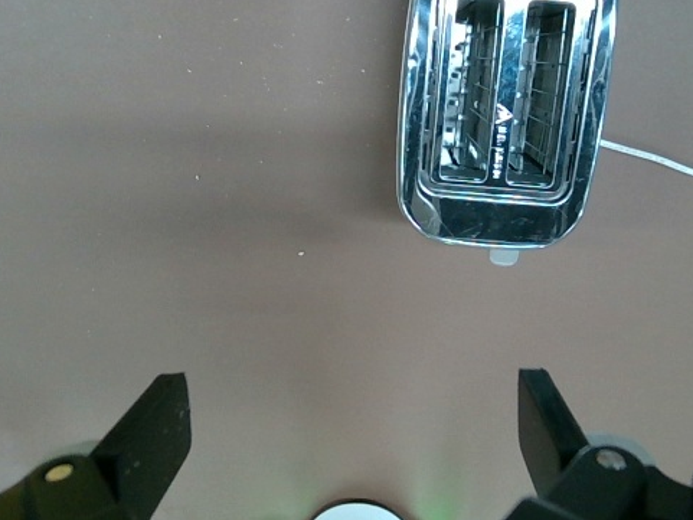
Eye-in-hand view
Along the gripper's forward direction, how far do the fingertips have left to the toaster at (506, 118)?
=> 26.7 centimeters
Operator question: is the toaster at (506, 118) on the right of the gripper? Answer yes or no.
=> yes
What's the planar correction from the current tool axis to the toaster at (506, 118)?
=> 10.0 centimeters to the right, 7.4 centimeters up
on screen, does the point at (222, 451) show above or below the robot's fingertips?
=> below
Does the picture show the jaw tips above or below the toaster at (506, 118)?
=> below
